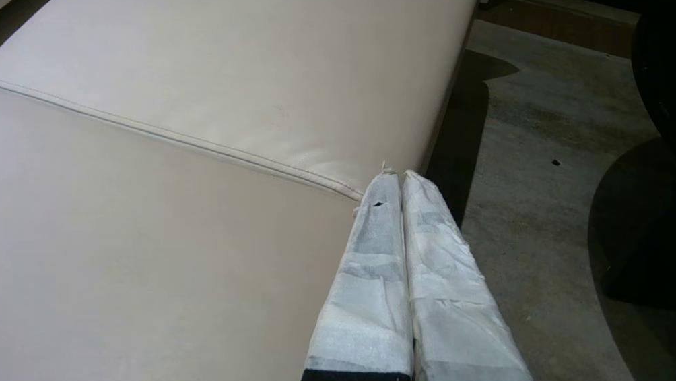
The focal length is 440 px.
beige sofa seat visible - yes
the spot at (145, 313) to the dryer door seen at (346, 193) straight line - not in this picture
